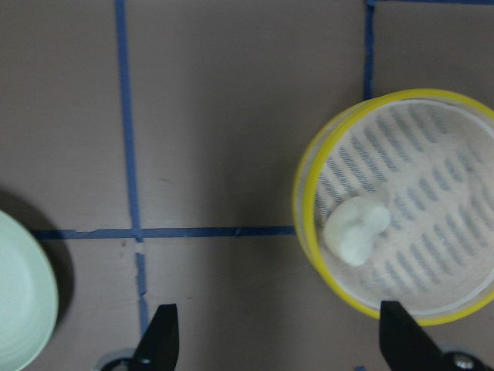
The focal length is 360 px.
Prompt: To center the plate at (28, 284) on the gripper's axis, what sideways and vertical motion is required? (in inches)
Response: Left: 9.7 inches, then down: 2.7 inches.

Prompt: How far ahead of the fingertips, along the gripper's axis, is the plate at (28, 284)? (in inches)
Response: Approx. 8.1 inches.

